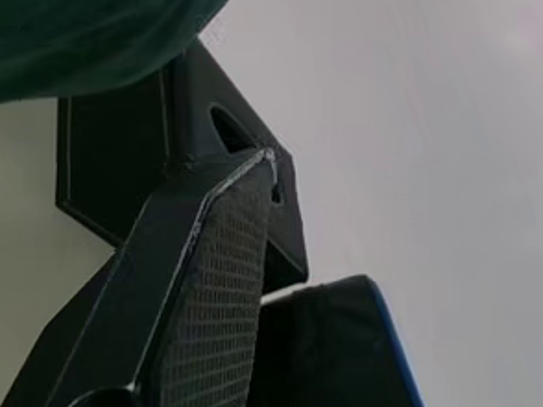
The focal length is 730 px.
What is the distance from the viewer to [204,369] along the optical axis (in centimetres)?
7.6

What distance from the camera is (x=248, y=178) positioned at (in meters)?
0.094

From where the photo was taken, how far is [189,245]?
2.94 inches

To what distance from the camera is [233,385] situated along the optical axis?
87mm

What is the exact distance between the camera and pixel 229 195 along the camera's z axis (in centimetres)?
8.6

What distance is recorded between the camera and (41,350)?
0.069 meters

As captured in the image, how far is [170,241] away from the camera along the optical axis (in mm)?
75

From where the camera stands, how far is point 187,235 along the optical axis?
76 mm
